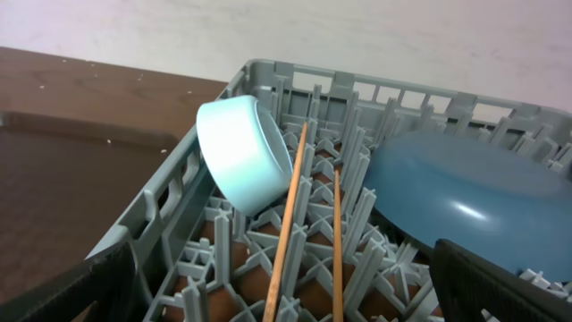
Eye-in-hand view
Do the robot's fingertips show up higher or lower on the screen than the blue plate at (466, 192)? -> lower
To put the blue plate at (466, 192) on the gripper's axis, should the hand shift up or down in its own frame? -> down
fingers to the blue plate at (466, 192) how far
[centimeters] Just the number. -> 19.0
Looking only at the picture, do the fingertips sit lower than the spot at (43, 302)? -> no
